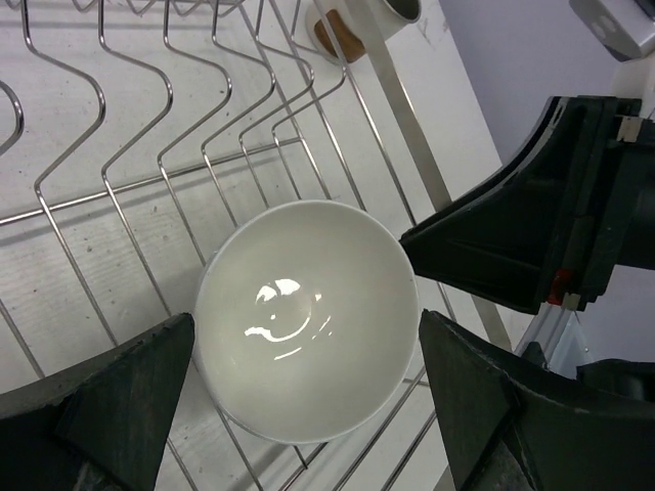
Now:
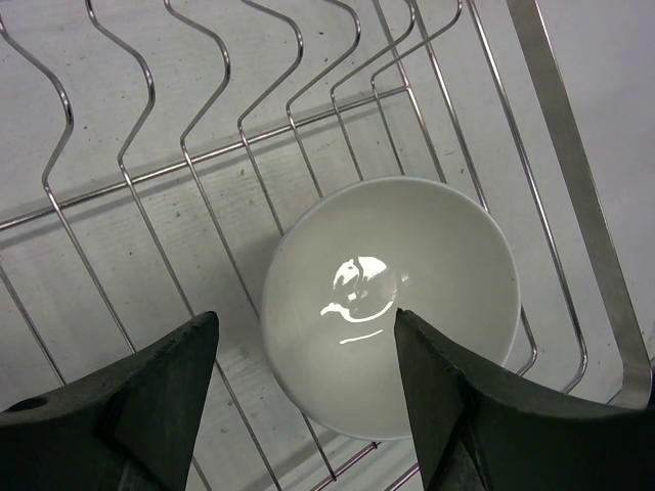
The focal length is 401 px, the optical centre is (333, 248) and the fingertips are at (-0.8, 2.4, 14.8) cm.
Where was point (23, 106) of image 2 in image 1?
out of view
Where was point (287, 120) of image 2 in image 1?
[201, 159]
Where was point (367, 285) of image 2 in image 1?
[285, 306]
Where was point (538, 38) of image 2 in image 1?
[402, 101]
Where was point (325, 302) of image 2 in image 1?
[248, 325]
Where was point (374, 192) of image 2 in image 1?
[287, 216]
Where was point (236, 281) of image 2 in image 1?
[157, 314]
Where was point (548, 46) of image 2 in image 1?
[410, 108]
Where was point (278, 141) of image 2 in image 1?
[189, 182]
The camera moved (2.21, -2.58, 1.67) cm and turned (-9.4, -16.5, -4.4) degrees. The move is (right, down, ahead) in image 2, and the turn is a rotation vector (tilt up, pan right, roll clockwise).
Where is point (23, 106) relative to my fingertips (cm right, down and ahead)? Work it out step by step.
Same point in image 1: out of view, so can't triangulate
Depth by eye ~ 19.2 cm
Right of the camera ~ -15.1 cm
Down from the camera ~ -6.9 cm
Offset = (right, down, depth) - fingertips = (-15.1, -6.9, 19.2) - (-0.8, 2.4, 14.8) = (-14.3, -9.3, 4.4) cm
Would closing now pinch that exact spot? no
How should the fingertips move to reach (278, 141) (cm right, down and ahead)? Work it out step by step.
Same point in image 1: (189, 182)
Lens distortion: small
With the camera's turn undone = (189, 182) rotated by (9.4, 16.5, 4.4) degrees = (315, 111)
Disparity in x = 315 - 278 = 37 px
Pixels from centre = 315 - 333 = -18 px
Depth = (focal length * move right - pixels from centre * move ahead) / disparity = (401 * 2.21 - (-18) * 1.67) / 37 = (886.21 - (-30.06)) / 37 = 916.27 / 37 = 24.8 cm
Right of the camera = (x - centre x) * depth / focal length = (278 - 333) * 24.8 / 401 = -3.4 cm
Down from the camera = (y - centre y) * depth / focal length = (141 - 248) * 24.8 / 401 = -6.6 cm
Offset = (right, down, depth) - fingertips = (-3.4, -6.6, 24.8) - (-0.8, 2.4, 14.8) = (-2.6, -9.0, 10.0) cm
Would closing now pinch that exact spot? no
